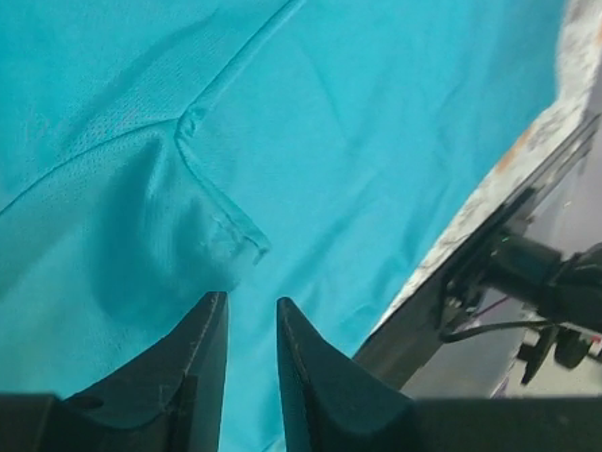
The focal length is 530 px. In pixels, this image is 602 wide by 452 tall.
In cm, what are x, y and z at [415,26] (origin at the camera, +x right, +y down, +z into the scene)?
(5.8, -10.2, 27.9)

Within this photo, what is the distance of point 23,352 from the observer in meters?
0.165

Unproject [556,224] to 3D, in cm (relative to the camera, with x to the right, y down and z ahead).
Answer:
(37.0, -0.1, 80.3)

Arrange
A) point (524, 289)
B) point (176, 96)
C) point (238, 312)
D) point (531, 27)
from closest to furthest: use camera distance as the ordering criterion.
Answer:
point (176, 96) → point (238, 312) → point (531, 27) → point (524, 289)

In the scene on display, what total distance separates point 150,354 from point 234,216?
5.05 inches

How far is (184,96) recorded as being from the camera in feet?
0.583

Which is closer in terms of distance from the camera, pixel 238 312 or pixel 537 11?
pixel 238 312

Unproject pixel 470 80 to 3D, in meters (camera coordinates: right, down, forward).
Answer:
(0.109, -0.094, 0.357)

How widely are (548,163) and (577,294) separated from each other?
0.196 meters

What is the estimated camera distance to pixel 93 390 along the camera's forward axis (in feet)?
0.250

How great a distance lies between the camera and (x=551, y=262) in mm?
523

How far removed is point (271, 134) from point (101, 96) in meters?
0.084

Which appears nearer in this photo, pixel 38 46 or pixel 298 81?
pixel 38 46

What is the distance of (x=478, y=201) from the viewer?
19.20 inches

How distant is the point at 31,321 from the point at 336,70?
6.45 inches

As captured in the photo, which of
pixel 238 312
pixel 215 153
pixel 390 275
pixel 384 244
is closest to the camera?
pixel 215 153

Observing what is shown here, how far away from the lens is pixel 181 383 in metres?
0.081

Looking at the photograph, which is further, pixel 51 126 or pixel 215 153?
pixel 215 153

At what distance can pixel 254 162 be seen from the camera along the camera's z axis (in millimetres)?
223

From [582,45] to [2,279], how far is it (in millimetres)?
573

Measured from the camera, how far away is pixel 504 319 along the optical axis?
66.1 centimetres

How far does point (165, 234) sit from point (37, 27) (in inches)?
3.28

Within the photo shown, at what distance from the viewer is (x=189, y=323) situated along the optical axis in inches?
4.47
